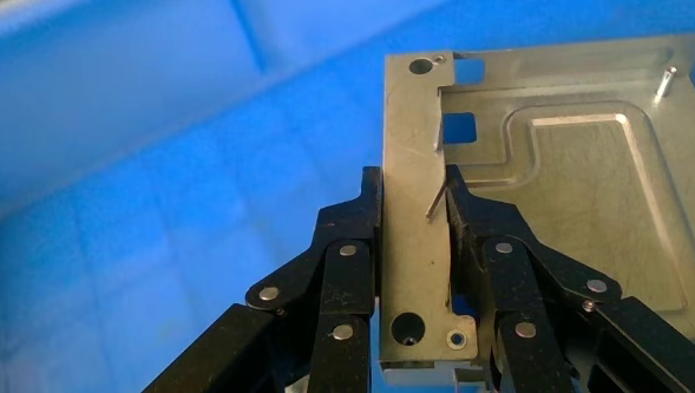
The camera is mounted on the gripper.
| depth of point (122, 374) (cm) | 20 |
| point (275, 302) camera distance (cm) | 11 |
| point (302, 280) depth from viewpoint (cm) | 12 |
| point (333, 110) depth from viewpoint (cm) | 25 |
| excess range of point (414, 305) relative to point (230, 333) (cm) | 4 |
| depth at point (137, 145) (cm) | 25 |
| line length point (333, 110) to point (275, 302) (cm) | 15 |
